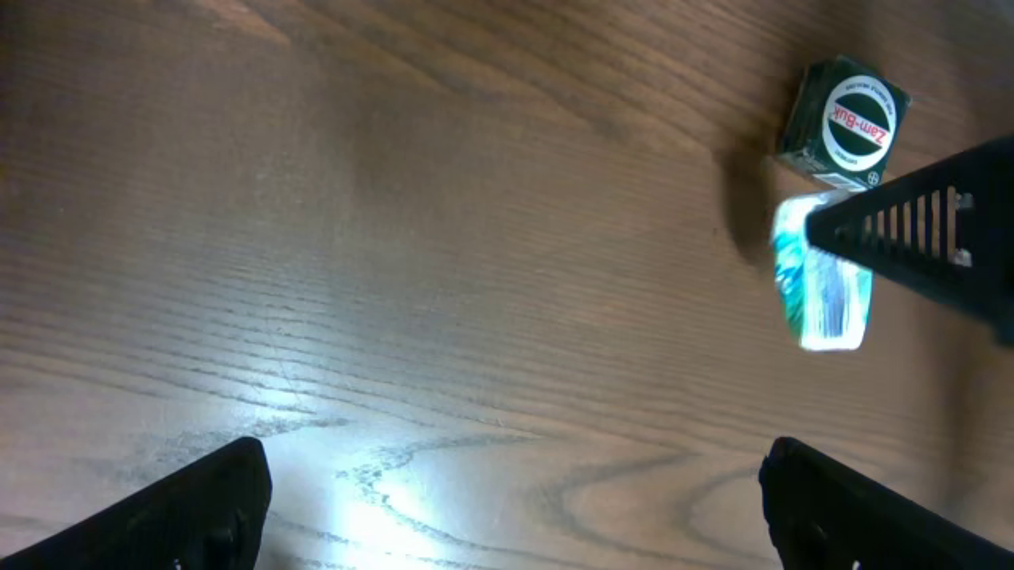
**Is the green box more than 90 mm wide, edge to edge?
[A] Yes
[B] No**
B

